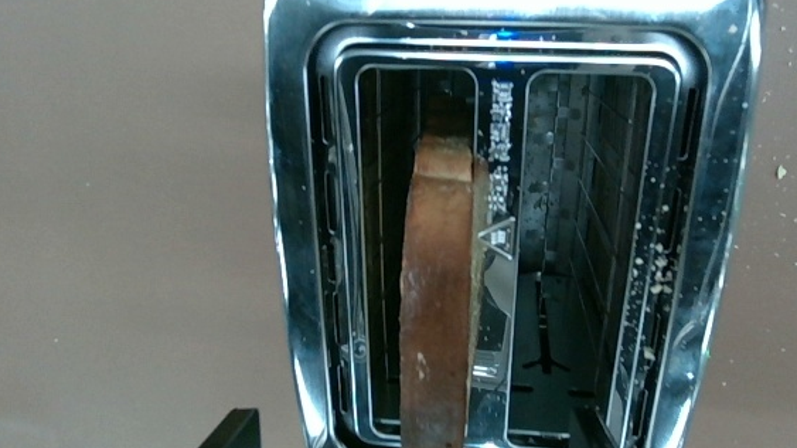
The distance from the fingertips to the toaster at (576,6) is 13 cm.
